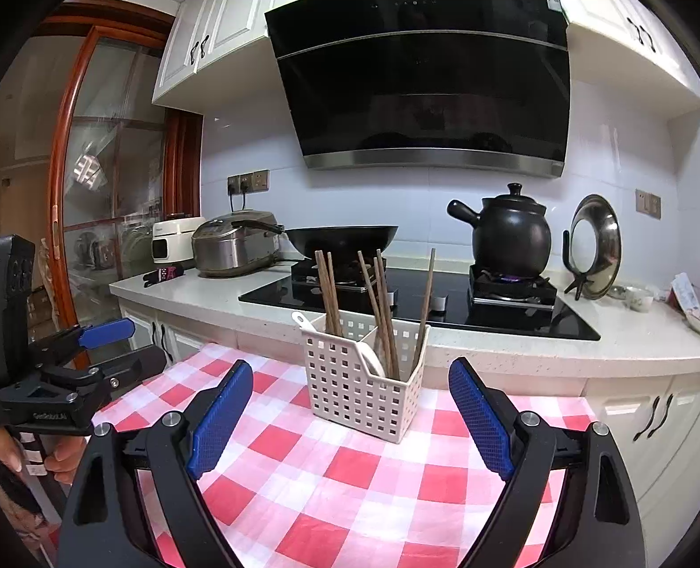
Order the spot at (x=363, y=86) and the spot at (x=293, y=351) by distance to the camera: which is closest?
the spot at (x=293, y=351)
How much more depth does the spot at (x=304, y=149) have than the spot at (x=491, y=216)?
33.3 cm
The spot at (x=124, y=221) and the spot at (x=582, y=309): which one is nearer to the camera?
the spot at (x=582, y=309)
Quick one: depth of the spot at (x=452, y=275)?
84.0 cm
